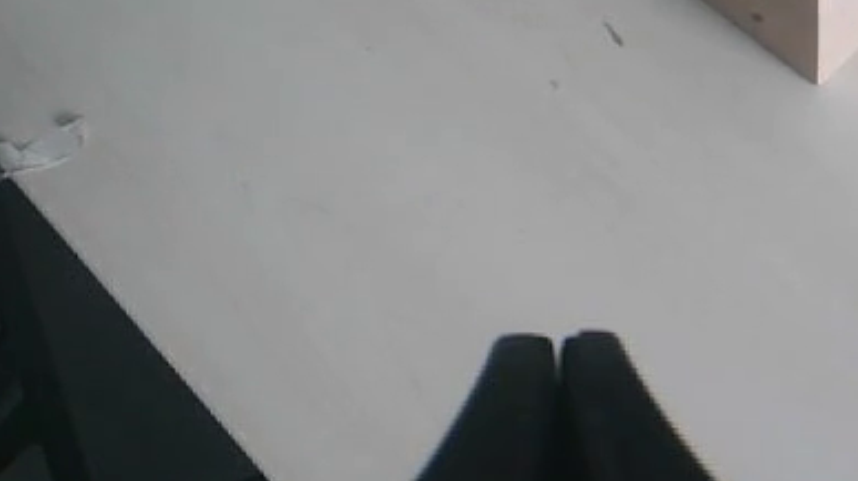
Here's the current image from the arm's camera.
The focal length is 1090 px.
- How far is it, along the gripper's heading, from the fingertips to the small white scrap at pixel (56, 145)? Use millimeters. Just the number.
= 353
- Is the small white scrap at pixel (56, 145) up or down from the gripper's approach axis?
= down
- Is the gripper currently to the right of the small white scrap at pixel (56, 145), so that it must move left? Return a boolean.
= True
